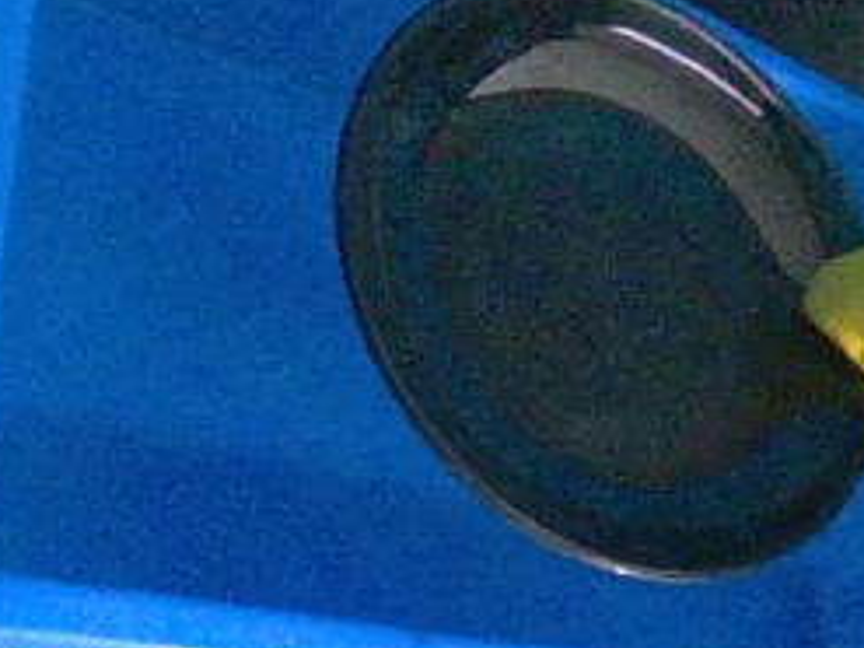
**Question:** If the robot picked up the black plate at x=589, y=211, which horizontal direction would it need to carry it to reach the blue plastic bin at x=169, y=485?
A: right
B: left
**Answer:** B: left

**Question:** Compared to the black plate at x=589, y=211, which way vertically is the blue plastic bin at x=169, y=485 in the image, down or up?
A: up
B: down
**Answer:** B: down

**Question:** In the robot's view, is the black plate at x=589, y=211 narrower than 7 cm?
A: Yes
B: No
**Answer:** B: No

